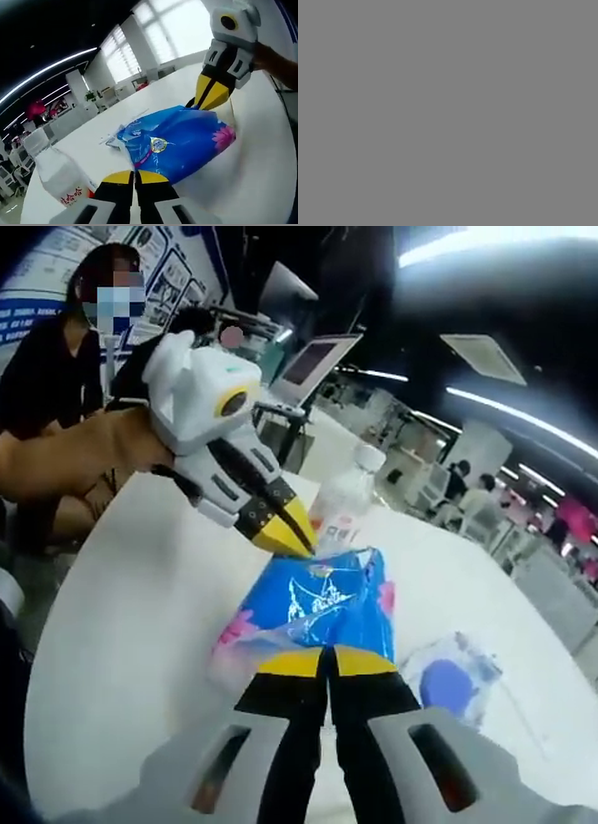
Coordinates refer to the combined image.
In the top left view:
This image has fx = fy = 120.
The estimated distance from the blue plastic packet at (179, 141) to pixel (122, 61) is 14.1 ft.
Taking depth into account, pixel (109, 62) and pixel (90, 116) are 13.2 ft apart.
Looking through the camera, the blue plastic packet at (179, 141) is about 0.4 ft away.
